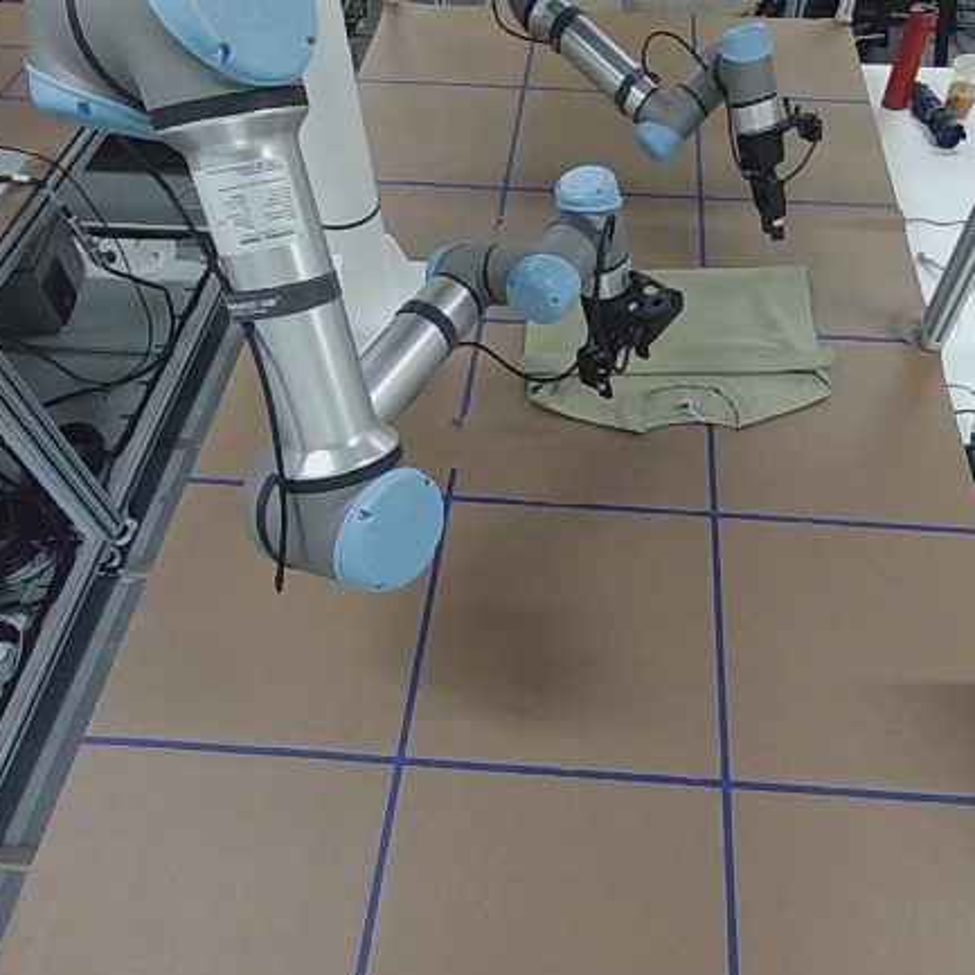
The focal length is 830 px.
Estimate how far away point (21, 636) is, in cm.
185.7
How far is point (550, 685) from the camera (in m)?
1.07
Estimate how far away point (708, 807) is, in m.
0.99
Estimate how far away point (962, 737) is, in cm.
103.6
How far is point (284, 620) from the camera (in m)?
1.13
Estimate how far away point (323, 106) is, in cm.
112.3
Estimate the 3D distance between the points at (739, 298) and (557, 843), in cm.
100.0
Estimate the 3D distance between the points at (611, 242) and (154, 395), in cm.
182.5
